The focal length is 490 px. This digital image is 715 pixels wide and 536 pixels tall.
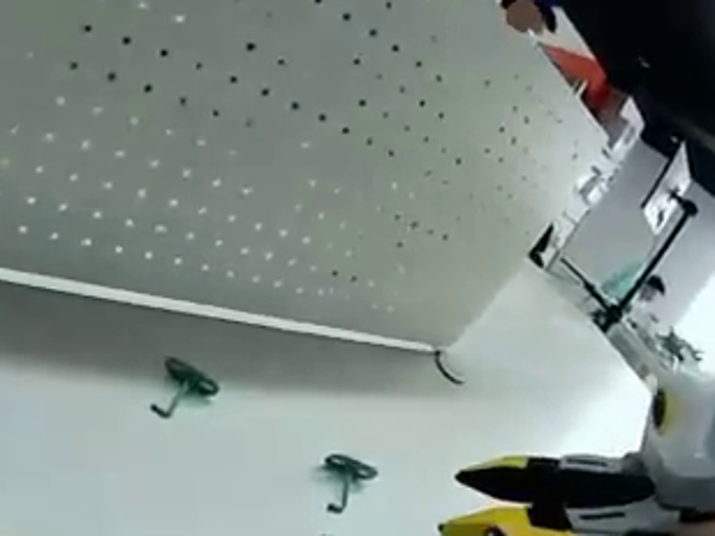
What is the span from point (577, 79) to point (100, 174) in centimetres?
477.6

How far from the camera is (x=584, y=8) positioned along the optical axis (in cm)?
336.9

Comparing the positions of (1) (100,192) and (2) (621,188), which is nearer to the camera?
(1) (100,192)

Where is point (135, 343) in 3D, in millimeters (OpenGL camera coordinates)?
(-169, -57, -344)

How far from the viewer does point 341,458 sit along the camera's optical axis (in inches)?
14.14

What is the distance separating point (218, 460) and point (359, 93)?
289mm

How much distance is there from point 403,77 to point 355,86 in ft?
0.14

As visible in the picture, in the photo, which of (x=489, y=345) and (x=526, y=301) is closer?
(x=489, y=345)

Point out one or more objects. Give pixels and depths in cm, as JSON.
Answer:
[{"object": "upright pegboard", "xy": [186, 123], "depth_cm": 31.0}]

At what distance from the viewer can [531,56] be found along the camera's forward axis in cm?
41.5

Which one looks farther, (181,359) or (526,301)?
(526,301)

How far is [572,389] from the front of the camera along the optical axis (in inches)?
37.76

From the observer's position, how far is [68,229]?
1.020 feet

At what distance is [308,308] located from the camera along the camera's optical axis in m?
0.49

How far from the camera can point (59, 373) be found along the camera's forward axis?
0.28 metres

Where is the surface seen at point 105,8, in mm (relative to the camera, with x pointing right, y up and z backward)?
(-139, 162, -235)

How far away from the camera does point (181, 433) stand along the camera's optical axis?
0.30 meters

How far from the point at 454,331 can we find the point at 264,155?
1.309 feet
